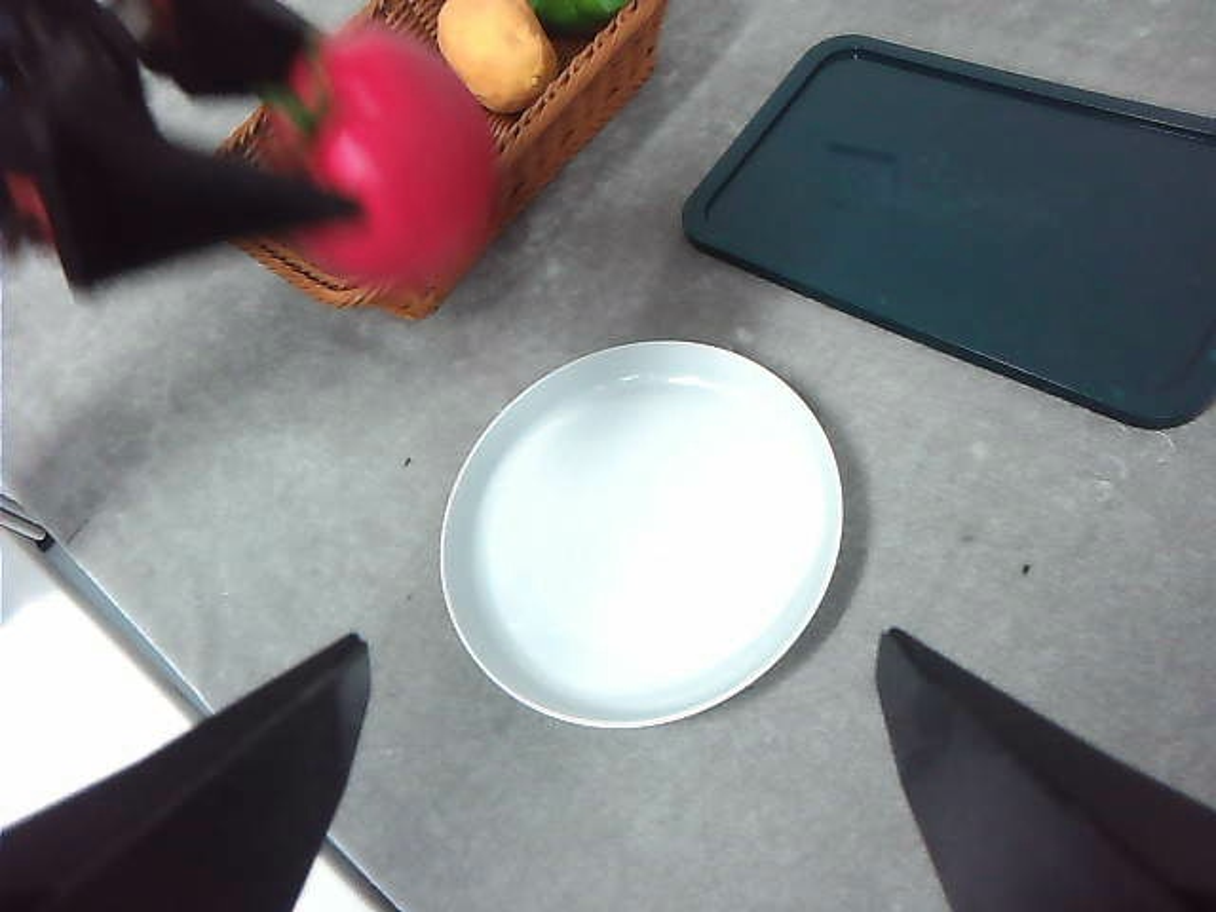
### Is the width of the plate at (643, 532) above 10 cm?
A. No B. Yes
B.

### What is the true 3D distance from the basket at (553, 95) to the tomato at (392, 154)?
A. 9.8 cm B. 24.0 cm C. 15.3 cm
B.

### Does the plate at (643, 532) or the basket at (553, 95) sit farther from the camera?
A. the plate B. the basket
B.

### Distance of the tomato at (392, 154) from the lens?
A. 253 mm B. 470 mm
A.

